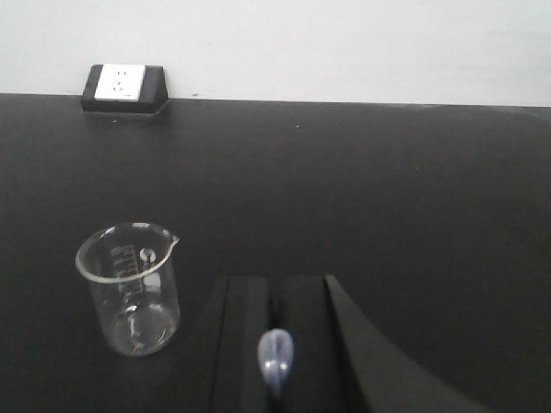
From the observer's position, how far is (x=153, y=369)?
38.7 cm

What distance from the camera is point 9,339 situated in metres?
0.416

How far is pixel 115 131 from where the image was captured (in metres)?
0.795

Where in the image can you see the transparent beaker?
(130, 291)

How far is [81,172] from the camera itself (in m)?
0.669

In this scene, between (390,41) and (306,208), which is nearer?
(306,208)

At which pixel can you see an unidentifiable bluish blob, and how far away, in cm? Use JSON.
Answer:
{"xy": [275, 356], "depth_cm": 8.9}

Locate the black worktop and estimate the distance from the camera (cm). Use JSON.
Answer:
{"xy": [395, 194], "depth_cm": 61.6}

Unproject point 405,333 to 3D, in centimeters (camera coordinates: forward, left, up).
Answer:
(41.8, -11.8, -11.5)

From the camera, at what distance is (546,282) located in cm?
47.4

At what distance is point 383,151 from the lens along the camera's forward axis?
2.380ft

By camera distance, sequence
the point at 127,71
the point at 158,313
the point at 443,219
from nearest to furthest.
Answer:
the point at 158,313 → the point at 443,219 → the point at 127,71

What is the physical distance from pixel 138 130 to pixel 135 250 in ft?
1.422

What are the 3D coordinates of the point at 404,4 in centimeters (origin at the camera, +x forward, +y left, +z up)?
(80.1, -22.9, 36.1)

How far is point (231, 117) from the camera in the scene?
847 mm

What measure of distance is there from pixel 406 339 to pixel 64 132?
665mm

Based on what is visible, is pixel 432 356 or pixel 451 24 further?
pixel 451 24

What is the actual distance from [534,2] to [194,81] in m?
0.638

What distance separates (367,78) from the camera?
0.881 m

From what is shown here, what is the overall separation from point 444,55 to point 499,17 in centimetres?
10.8
